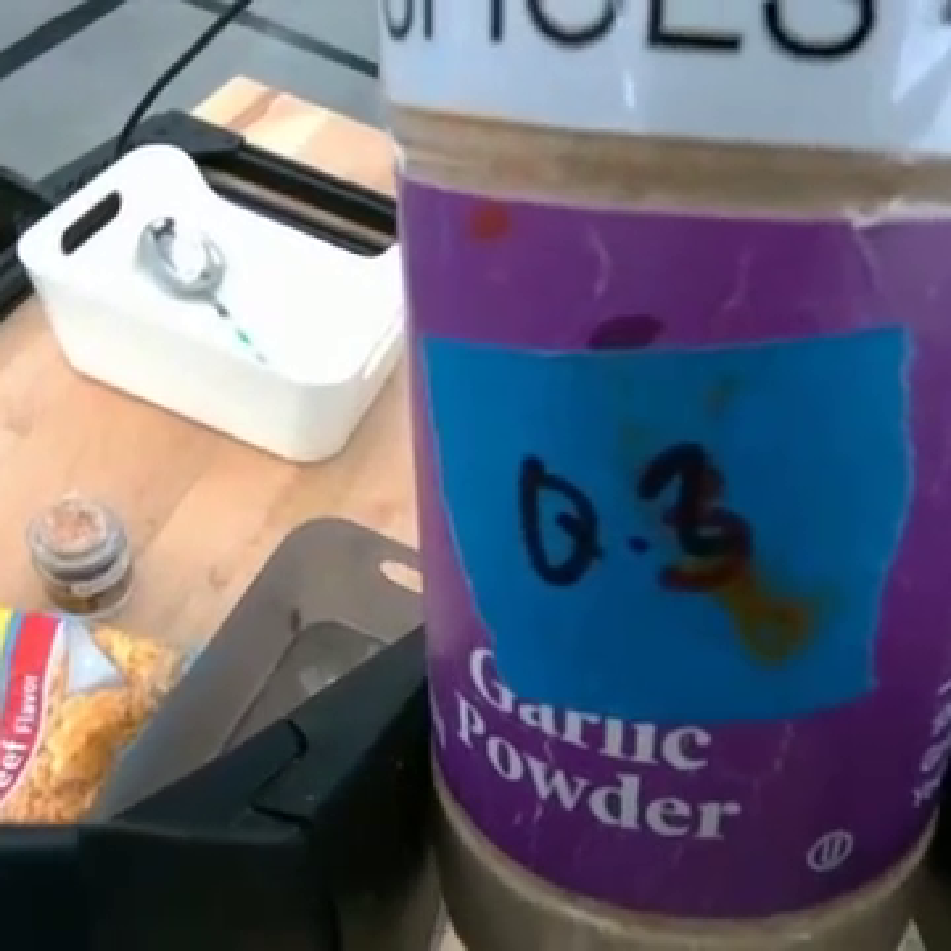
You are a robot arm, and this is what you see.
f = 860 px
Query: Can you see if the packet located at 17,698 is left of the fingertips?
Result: yes
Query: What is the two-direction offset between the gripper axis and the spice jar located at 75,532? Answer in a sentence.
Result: The sideways and vertical offset from the gripper's axis to the spice jar located at 75,532 is 23.8 centimeters left and 9.9 centimeters down.
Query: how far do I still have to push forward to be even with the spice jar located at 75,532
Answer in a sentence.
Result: Along the tool axis, the spice jar located at 75,532 sits beyond the tool tip by 26.4 centimeters.
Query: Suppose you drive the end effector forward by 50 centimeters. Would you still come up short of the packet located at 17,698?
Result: no
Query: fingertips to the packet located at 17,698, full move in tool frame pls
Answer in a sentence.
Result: In the end effector's own frame, reaching the packet located at 17,698 takes a move of 23.5 centimeters left, 14.5 centimeters down and 19.8 centimeters forward.
